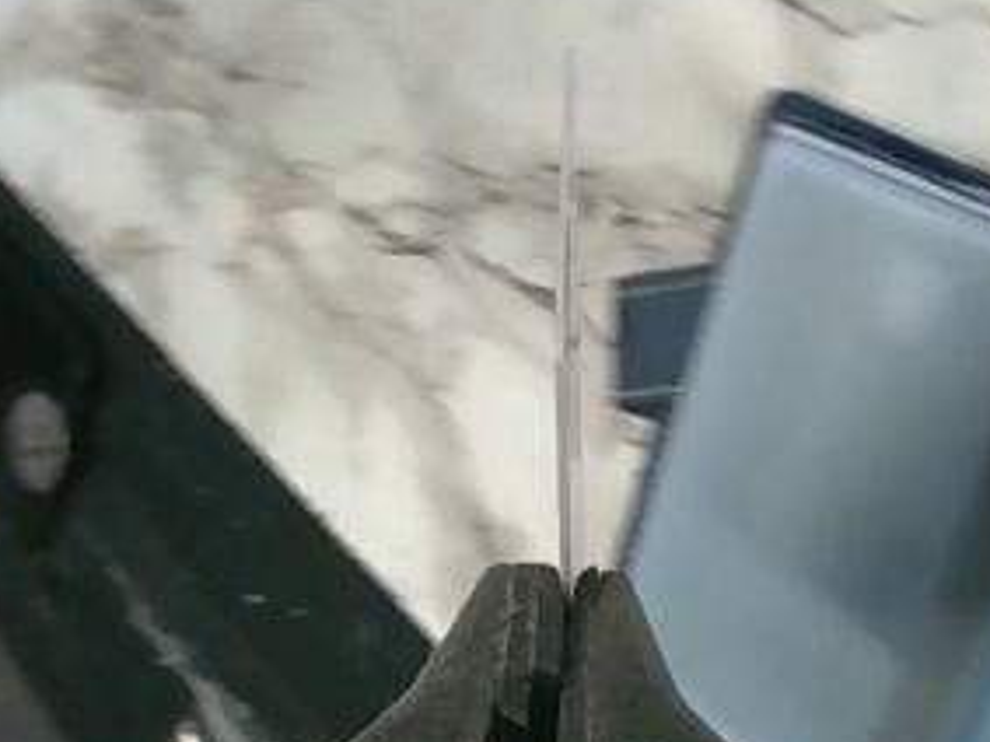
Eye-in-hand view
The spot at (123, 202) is 0.0 cm above the work surface.
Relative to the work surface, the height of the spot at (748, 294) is 1.5 cm.
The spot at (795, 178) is 1.7 cm above the work surface.
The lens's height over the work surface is 19.3 cm.
